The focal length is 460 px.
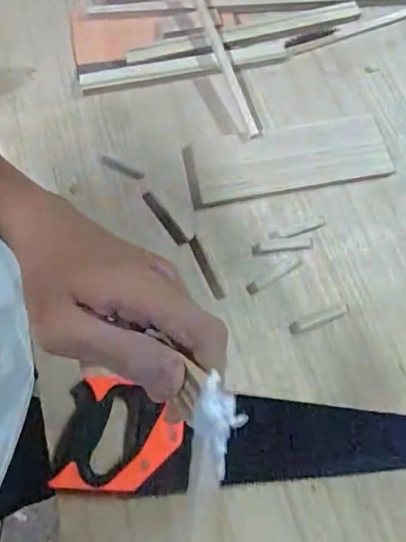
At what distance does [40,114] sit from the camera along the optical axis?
0.680 meters

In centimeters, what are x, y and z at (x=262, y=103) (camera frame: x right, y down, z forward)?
(9.3, -26.1, 68.4)

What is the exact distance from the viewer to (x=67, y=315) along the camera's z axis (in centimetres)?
22.9

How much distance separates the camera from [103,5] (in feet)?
2.308

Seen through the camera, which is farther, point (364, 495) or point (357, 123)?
point (357, 123)

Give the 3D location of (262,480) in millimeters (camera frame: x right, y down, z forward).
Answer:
(66, 226, 606)

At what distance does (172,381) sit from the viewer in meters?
0.217

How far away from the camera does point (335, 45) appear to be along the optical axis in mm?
727

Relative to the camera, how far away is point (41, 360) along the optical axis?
0.596m

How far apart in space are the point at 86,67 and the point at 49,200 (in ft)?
1.625

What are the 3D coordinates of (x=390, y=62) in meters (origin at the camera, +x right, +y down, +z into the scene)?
(0.313, -0.345, 0.724)

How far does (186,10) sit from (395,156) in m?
0.410

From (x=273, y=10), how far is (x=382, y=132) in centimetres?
28.5

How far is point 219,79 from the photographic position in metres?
0.693

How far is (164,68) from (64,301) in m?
0.571

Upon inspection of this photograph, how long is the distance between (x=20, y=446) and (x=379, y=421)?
16.58 inches

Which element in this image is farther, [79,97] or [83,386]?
[79,97]

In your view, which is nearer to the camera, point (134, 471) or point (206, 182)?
point (134, 471)

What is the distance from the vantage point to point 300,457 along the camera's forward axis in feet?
2.011

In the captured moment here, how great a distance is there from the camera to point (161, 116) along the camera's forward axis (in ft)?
2.205

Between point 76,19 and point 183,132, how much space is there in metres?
0.283
